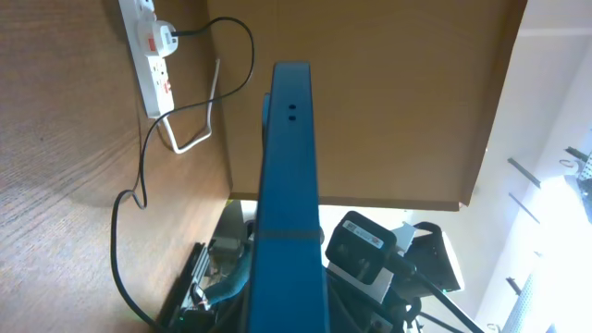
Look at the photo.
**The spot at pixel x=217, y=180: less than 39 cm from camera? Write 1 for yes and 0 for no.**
0

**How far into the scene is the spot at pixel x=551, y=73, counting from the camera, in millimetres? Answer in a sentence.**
From the viewpoint of this photo, the spot at pixel x=551, y=73 is 2239 mm away.

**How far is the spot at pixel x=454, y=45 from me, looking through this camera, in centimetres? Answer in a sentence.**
The depth of the spot at pixel x=454, y=45 is 75.6 cm.

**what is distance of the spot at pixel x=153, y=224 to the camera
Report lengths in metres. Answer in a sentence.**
In this image, the depth of the spot at pixel x=153, y=224 is roughly 0.524 m.

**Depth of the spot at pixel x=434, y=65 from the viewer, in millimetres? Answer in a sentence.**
Measured from the camera, the spot at pixel x=434, y=65 is 782 mm away.

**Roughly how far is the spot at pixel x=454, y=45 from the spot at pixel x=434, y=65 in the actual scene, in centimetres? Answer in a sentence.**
As the crow flies, the spot at pixel x=454, y=45 to the spot at pixel x=434, y=65 is 6.3 cm.

